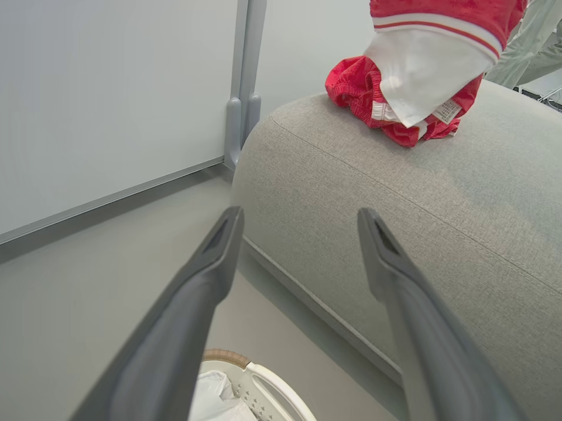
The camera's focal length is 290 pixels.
Between pixel column 380, row 72 and the seat @ column 444, row 204, the distance is 18.4 centimetres.
Comparing pixel column 380, row 72 and pixel column 67, row 149, the more distant object is pixel column 67, row 149.
From the camera's viewpoint, the farther of the seat @ column 444, row 204 and the metal post @ column 244, row 87 is the metal post.
